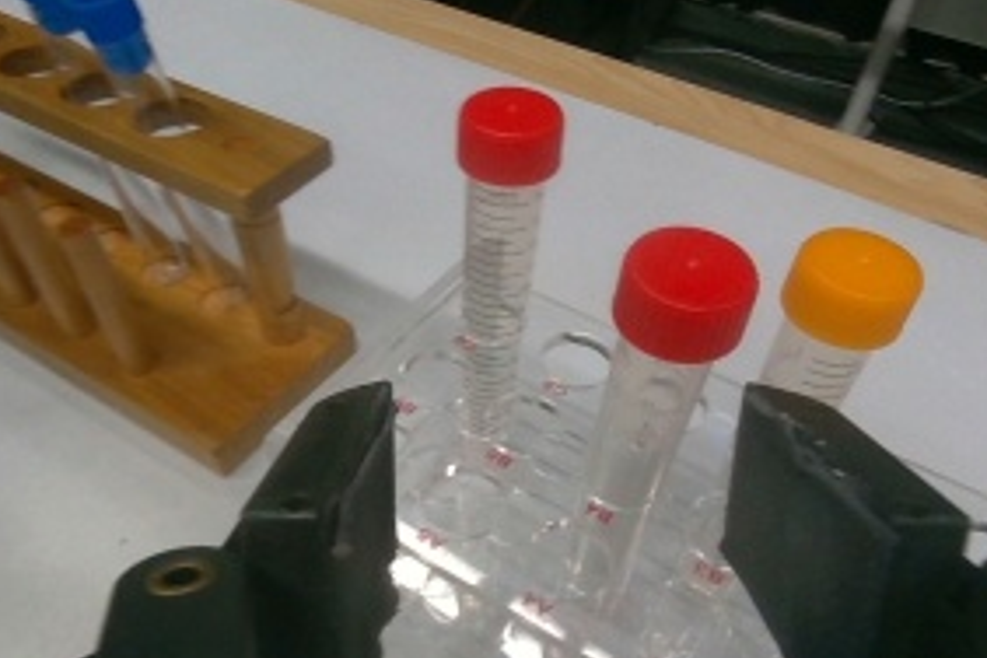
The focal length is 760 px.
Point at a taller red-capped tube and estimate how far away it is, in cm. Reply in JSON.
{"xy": [502, 246], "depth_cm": 16.3}
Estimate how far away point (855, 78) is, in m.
1.803
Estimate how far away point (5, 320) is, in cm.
26.0
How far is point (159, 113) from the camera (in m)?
0.216
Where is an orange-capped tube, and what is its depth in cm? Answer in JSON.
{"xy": [838, 327], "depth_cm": 12.8}
